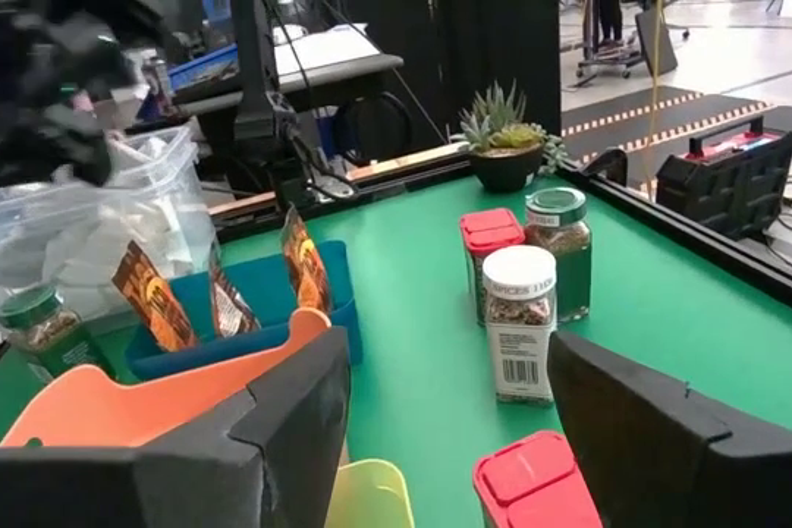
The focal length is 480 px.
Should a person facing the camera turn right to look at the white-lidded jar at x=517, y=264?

no

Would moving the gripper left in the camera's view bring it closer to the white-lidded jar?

no

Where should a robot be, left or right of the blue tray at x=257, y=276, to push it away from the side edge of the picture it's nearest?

left

